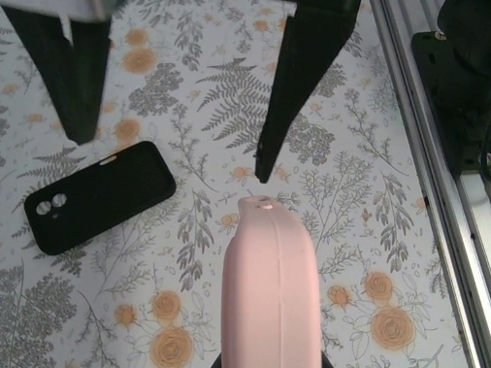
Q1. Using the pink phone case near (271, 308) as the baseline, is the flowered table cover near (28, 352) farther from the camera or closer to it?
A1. farther

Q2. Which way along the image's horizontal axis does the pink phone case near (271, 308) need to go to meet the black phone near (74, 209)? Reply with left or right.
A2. left

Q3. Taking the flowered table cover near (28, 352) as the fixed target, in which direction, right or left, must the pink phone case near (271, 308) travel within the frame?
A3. left

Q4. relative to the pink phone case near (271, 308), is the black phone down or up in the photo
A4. up

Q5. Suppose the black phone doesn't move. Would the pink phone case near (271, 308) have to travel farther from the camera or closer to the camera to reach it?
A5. farther

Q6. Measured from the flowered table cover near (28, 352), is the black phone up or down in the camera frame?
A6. up

